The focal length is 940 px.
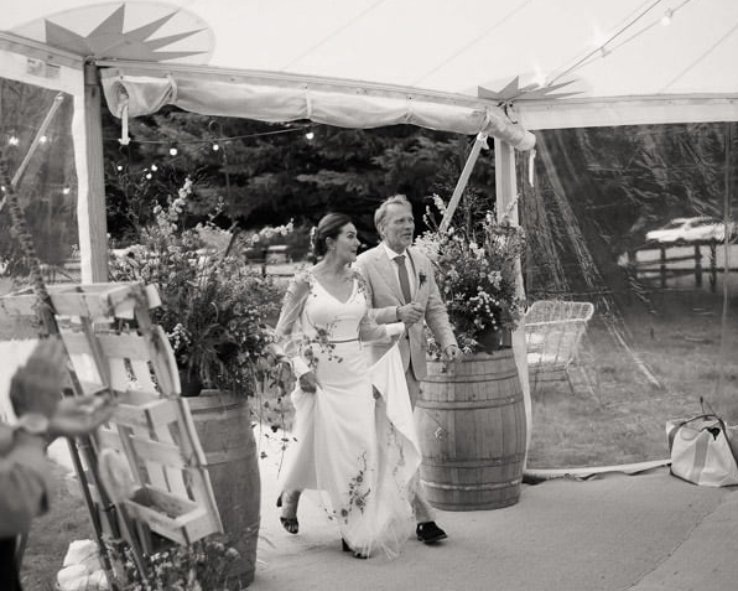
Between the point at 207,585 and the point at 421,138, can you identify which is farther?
the point at 421,138

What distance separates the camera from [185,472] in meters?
2.40

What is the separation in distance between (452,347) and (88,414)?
3731mm

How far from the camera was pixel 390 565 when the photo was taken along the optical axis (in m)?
4.78

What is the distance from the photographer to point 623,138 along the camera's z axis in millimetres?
7113

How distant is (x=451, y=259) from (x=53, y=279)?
102 inches

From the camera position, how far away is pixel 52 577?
4318 millimetres

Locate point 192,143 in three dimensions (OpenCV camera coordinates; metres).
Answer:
(-2.42, -2.09, 12.83)

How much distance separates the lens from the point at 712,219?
24.1 feet

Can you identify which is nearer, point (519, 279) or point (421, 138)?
point (519, 279)

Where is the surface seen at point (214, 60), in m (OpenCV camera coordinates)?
(-0.81, -1.24, 4.94)

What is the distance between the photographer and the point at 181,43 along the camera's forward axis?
15.0ft

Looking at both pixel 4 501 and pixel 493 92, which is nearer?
pixel 4 501

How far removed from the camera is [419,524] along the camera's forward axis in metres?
5.14

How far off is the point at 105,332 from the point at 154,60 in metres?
2.44

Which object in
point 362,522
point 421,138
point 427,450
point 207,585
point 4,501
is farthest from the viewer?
point 421,138

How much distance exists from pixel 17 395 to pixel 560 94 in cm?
565

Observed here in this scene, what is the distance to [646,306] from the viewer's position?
7.16 meters

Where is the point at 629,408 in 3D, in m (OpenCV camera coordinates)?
(1.99, 0.86, 7.12)

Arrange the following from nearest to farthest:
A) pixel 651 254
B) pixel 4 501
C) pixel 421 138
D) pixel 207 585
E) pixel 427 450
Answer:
1. pixel 4 501
2. pixel 207 585
3. pixel 427 450
4. pixel 651 254
5. pixel 421 138

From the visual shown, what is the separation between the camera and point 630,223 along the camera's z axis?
7145 mm

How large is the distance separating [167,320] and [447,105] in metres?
2.91

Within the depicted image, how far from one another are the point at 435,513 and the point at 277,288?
5.63ft
